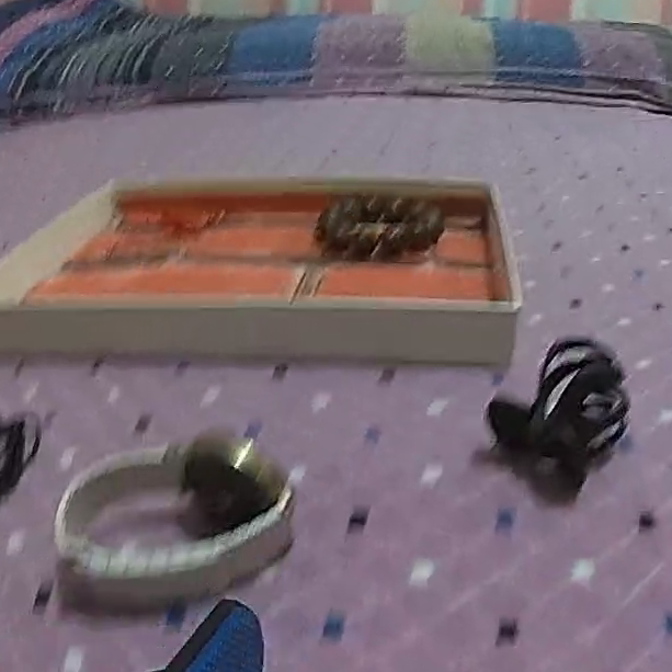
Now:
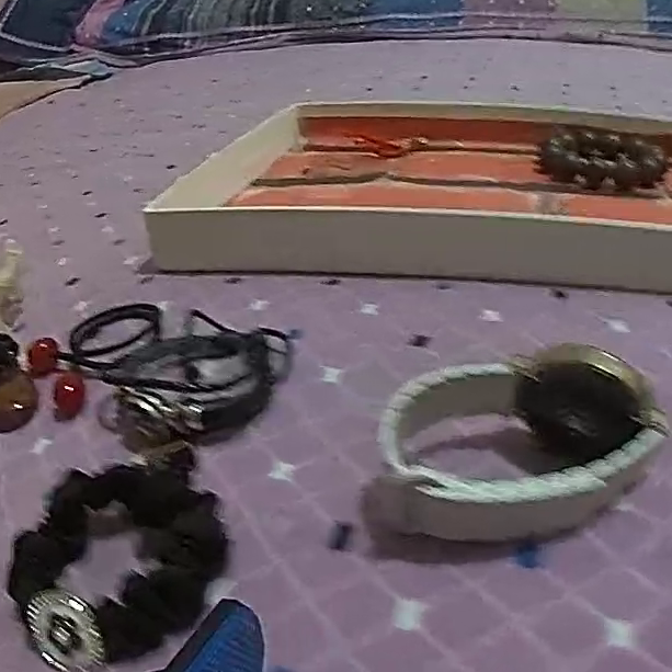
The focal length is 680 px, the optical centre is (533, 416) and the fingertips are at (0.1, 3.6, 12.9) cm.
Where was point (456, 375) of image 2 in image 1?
[117, 467]
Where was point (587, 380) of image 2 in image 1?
[220, 469]
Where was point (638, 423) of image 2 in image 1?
[266, 502]
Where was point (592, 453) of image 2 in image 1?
[222, 529]
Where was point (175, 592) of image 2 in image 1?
out of view
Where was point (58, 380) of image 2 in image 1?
out of view
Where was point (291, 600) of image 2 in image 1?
out of view
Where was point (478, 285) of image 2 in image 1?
[213, 368]
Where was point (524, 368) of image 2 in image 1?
[181, 457]
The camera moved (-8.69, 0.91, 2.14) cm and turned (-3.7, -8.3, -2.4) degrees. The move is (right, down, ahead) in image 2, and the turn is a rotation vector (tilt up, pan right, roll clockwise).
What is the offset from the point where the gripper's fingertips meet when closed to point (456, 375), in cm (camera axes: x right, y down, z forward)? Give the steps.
Match in image 1: (117, 467)
Lens distortion: too large to triangulate
Depth ≈ 19.9 cm
Right of the camera = (x - centre x) · depth / focal length = (456 - 533) · 19.9 / 680 = -2.3 cm
Down from the camera = (y - centre y) · depth / focal length = (375 - 416) · 19.9 / 680 = -1.2 cm
Offset = (right, down, depth) - fingertips = (-2.3, -1.2, 19.9) - (0.1, 3.6, 12.9) = (-2.4, -4.8, 7.0) cm
Would the fingertips close on that exact spot? no
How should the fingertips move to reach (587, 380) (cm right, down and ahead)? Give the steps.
Match in image 1: (220, 469)
Lens distortion: too large to triangulate
Depth ≈ 19.9 cm
Right of the camera = (x - centre x) · depth / focal length = (587 - 533) · 19.9 / 680 = 1.6 cm
Down from the camera = (y - centre y) · depth / focal length = (380 - 416) · 19.9 / 680 = -1.1 cm
Offset = (right, down, depth) - fingertips = (1.6, -1.1, 19.9) - (0.1, 3.6, 12.9) = (1.5, -4.7, 7.0) cm
Would the fingertips close on that exact spot? no
